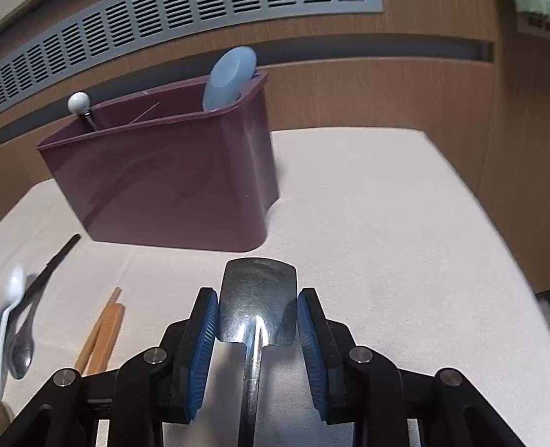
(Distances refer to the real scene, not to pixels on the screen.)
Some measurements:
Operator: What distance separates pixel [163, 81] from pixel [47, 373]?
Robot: approx 0.329 metres
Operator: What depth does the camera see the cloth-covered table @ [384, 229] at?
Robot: Somewhere near 0.213 metres.
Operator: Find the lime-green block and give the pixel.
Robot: I can't see the lime-green block here.
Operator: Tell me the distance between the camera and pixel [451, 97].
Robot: Estimated at 0.307 metres.
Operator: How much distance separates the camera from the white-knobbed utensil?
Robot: The depth is 0.228 metres.
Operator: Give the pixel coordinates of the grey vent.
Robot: [179, 9]
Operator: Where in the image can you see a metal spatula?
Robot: [258, 304]
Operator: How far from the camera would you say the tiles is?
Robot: I don't see any tiles in this image.
